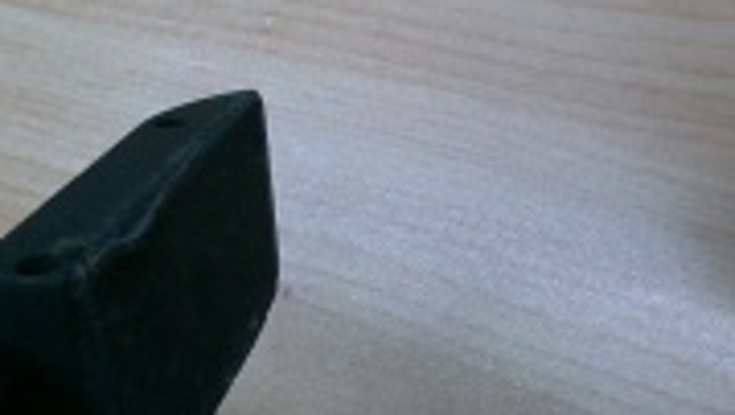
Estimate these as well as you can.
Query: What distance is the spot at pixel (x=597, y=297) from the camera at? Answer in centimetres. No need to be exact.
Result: I'd say 13 centimetres.
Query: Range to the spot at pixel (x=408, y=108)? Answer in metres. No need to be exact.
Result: 0.15 metres from the camera.
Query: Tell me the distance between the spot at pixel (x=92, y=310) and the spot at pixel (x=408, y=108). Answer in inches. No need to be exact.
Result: About 3 inches, straight-line.
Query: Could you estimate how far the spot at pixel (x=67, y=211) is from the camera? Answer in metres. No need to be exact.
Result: The depth is 0.08 metres.
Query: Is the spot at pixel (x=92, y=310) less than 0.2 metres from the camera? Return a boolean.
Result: True
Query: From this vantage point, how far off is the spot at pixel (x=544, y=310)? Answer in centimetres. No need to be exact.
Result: About 13 centimetres.
